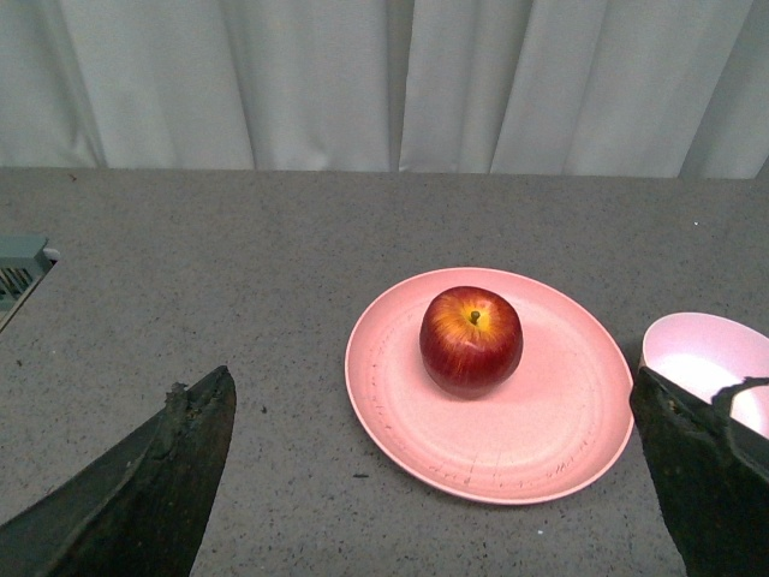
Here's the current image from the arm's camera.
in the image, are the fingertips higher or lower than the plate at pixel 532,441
The fingertips are higher in the image.
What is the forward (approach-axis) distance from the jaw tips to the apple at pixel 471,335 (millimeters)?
202 mm ahead.
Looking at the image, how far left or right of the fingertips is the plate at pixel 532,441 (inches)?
I'd say 4.0 in right.
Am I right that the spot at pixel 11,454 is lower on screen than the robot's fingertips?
Yes.
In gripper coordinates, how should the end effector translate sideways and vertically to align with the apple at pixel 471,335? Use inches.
Shift 2.1 in right and 5.1 in down.
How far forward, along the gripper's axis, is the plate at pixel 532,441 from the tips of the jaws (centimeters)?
The plate at pixel 532,441 is 17.6 cm ahead.
